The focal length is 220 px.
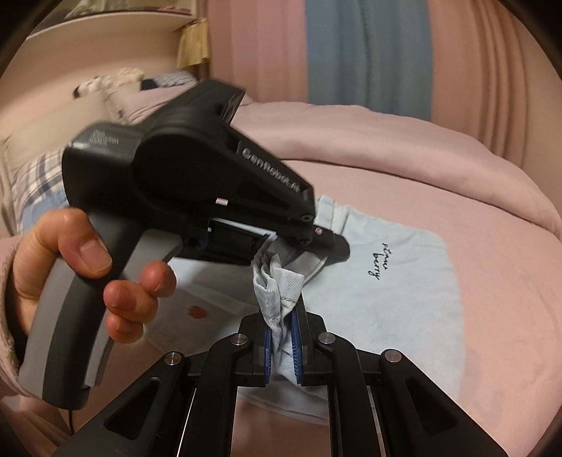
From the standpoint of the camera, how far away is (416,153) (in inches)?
14.18

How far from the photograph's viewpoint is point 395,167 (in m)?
0.383

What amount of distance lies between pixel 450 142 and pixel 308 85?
777 mm

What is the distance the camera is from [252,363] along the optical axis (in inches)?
2.97

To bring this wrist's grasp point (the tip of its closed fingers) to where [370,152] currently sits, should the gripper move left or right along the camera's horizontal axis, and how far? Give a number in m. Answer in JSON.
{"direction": "right", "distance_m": 0.188}

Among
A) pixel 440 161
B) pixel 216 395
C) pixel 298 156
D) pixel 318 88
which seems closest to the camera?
pixel 216 395

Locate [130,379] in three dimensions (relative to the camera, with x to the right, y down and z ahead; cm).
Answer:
(-11.9, 11.1, 11.5)

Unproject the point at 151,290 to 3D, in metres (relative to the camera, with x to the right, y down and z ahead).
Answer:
(-0.054, 0.022, 0.080)

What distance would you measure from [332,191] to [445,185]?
261mm

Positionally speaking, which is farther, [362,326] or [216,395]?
[362,326]

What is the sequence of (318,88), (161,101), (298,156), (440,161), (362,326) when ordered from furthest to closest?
(318,88)
(161,101)
(298,156)
(440,161)
(362,326)

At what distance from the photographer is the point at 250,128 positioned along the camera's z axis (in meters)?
0.562

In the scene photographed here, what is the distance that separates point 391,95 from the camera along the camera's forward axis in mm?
778

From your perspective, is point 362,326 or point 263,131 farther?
point 263,131

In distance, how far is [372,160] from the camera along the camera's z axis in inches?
15.75

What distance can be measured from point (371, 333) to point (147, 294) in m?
0.151

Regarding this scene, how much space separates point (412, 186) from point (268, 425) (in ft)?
1.459

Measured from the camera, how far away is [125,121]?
0.607 metres

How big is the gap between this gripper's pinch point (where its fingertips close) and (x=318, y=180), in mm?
312

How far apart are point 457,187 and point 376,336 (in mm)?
400

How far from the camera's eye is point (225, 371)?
65 mm

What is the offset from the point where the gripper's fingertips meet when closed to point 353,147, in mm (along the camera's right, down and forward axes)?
(155, -232, 281)

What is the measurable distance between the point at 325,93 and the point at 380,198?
89.6 centimetres

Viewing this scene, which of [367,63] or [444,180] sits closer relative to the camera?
[444,180]

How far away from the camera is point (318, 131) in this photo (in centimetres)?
44.9

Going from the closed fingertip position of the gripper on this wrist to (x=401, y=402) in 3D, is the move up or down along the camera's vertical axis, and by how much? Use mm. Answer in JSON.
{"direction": "down", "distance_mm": 18}

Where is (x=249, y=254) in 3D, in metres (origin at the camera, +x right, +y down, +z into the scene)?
(-0.019, 0.010, 0.143)
